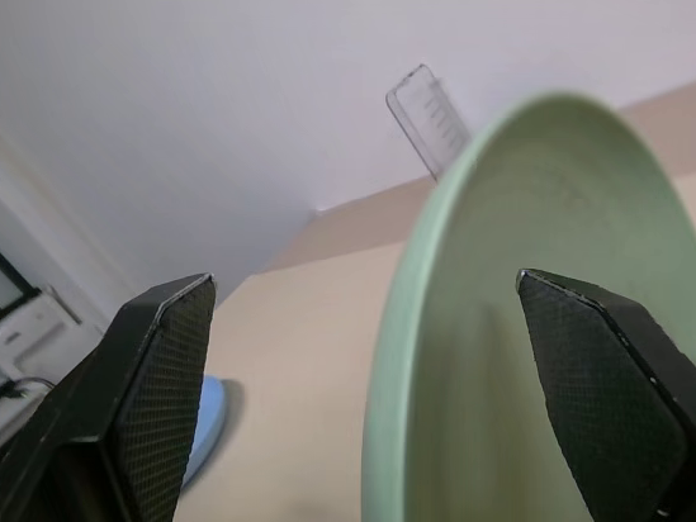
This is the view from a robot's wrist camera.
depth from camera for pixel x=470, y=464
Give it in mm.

around 100 millimeters

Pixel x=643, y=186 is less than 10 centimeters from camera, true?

nope

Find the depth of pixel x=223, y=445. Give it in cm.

around 45.2 centimeters

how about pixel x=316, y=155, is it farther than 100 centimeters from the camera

nope

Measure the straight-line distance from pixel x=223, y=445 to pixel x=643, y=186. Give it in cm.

around 40.2 centimeters

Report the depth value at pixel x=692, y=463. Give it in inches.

around 2.3 inches

